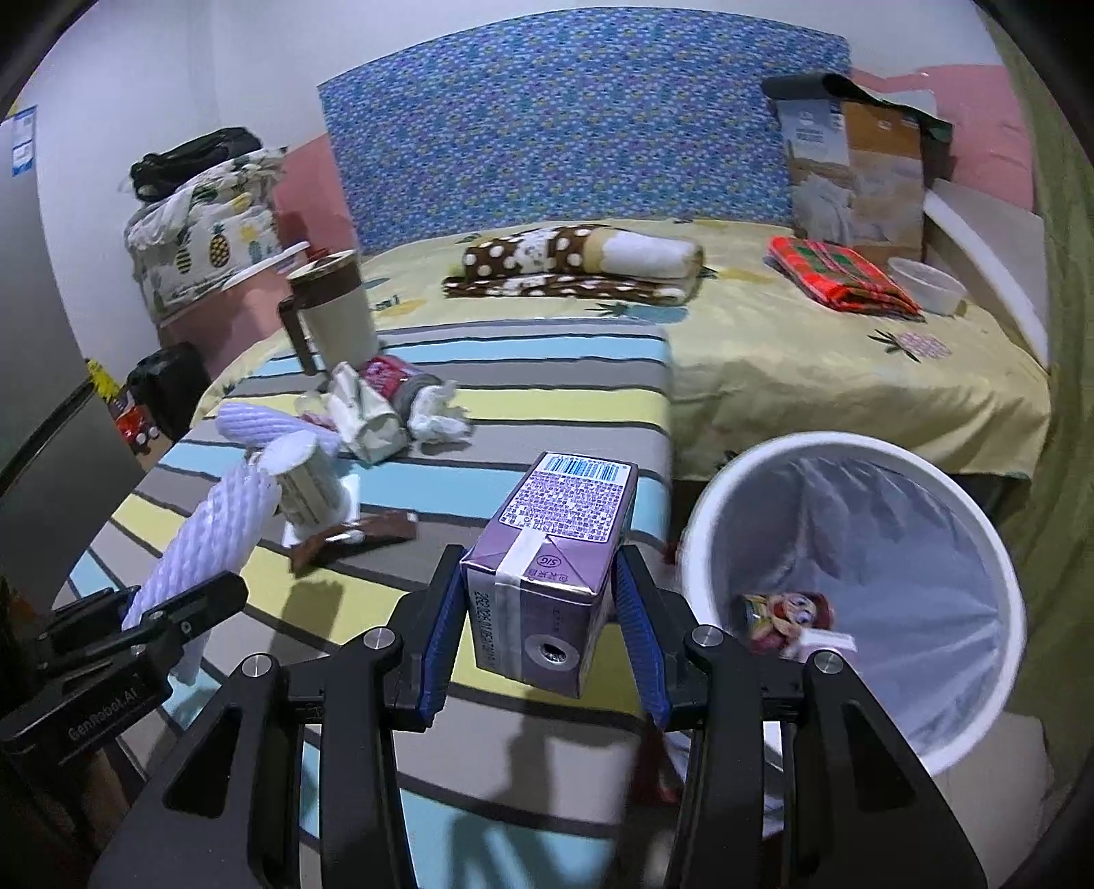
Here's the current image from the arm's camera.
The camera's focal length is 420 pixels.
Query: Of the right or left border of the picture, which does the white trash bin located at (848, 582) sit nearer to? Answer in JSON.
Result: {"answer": "right"}
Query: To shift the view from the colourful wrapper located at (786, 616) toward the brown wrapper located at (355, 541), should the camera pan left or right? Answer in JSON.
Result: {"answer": "left"}
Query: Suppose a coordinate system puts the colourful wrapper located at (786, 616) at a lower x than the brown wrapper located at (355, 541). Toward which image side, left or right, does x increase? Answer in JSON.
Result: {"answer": "left"}
